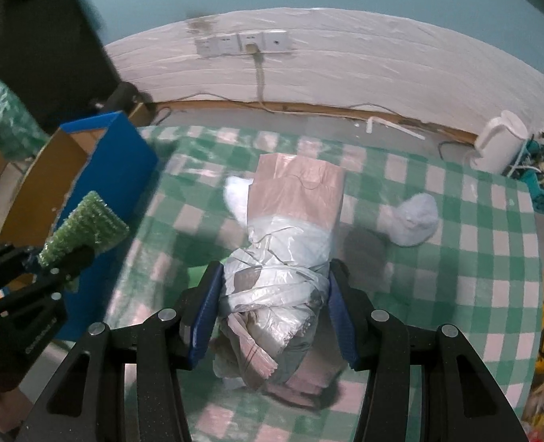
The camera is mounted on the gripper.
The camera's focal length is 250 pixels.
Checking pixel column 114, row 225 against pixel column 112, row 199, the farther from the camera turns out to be pixel column 112, row 199.
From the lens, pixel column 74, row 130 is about 0.327 metres away.
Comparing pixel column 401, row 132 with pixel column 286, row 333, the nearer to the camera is pixel column 286, row 333.
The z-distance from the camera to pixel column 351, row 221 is 0.286 metres.
